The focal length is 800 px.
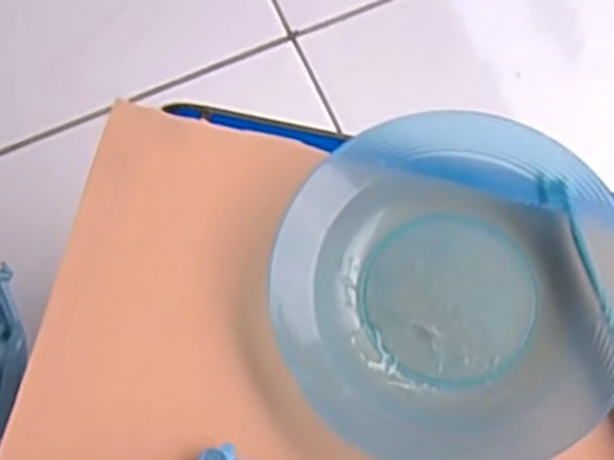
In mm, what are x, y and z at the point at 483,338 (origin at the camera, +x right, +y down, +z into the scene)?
(67, 41, 299)

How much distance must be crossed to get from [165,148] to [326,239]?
0.254 feet

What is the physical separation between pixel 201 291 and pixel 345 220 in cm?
6.2

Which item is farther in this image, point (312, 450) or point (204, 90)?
point (204, 90)

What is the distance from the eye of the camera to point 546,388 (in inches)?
11.21

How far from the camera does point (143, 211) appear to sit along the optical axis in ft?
1.03

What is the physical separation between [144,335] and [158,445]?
4.1 centimetres

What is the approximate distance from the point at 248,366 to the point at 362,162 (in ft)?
0.29

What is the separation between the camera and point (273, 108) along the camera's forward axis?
2.053ft

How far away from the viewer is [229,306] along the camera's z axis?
30.8 centimetres

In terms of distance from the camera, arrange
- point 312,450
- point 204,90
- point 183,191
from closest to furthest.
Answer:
1. point 312,450
2. point 183,191
3. point 204,90

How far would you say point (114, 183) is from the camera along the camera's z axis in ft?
1.04

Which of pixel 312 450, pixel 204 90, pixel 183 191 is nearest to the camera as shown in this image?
pixel 312 450

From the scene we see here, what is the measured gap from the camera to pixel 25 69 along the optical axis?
0.90 metres

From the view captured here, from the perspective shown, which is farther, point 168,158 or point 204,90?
point 204,90

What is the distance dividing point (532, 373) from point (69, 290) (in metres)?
0.18

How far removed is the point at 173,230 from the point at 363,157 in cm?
7.9

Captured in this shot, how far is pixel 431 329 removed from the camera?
0.983 feet

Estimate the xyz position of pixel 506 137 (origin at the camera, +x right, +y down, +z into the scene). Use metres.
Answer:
(0.077, -0.035, 0.307)

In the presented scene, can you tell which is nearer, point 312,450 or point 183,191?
point 312,450

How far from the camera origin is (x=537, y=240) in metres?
0.31

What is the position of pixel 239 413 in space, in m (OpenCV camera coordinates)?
(-0.025, 0.069, 0.297)

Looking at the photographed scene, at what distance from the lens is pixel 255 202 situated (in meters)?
0.32
